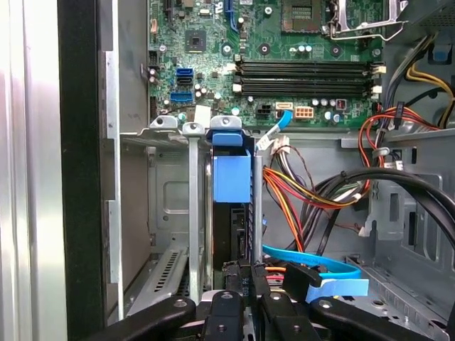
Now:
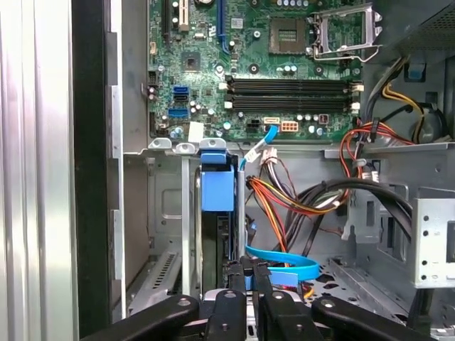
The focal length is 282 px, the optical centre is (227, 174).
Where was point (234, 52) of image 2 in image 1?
[243, 30]
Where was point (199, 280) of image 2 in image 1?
[209, 281]
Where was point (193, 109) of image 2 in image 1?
[198, 93]
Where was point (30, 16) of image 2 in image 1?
out of view
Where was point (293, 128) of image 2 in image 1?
[308, 114]
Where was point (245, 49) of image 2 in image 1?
[255, 27]
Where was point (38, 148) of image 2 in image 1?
[28, 137]
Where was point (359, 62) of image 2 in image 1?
[380, 42]
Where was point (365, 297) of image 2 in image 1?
[392, 300]
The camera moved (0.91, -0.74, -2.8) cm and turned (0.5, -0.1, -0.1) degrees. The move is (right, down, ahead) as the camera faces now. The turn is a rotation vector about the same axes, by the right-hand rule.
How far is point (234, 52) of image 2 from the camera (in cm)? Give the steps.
In image 1: (243, 30)
Lens distortion: small
Without the rotation = (243, 30) rotated by (-0.5, 0.1, 0.1) degrees = (244, 33)
Disparity in y = 33 - 52 = -19 px
Pixels from centre = 33 - 174 = -141 px
Depth = (focal length * move down - pixels from centre * move ahead) / disparity = (282 * (-0.74) - (-141) * (-2.8)) / (-19) = (-208.68 - 394.8) / (-19) = -603.48 / (-19) = 31.8 cm
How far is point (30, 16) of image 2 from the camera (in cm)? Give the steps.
In image 1: out of view, so can't triangulate
Estimated depth ~ 32.8 cm
